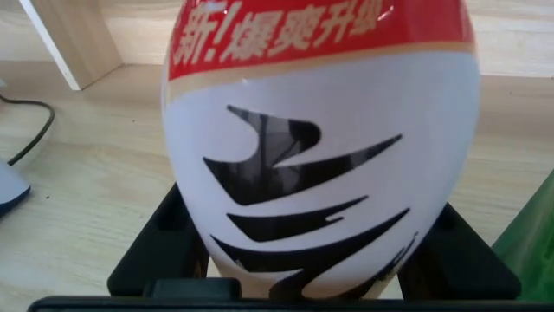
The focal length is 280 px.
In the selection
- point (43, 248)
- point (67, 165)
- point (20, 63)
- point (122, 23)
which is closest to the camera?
point (43, 248)

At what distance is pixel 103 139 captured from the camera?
0.308 m

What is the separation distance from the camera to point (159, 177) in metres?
0.254

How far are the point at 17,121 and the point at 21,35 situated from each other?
27.7 cm

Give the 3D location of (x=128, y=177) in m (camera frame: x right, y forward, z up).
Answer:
(-0.136, 0.257, -0.019)

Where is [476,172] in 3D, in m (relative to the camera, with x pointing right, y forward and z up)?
(0.164, 0.232, -0.013)

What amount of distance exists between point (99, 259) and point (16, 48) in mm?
588

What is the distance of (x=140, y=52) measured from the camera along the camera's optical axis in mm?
457

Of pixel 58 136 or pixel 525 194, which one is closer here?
pixel 525 194

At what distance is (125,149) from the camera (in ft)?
0.953

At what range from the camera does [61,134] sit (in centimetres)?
32.5

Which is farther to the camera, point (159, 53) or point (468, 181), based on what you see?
point (159, 53)

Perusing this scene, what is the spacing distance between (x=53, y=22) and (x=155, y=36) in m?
0.127

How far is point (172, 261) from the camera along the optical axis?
0.072 m

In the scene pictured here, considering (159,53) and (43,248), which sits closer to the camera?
(43,248)

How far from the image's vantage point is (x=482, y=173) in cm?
23.0

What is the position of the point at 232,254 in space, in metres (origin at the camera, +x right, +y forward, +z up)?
(-0.011, 0.070, -0.024)

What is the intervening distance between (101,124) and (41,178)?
90 mm

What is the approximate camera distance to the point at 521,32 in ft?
0.998

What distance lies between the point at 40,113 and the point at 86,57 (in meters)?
0.111

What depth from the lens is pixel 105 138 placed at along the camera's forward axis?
1.015ft

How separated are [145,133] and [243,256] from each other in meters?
0.280

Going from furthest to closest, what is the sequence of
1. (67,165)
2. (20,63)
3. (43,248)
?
(20,63) > (67,165) > (43,248)
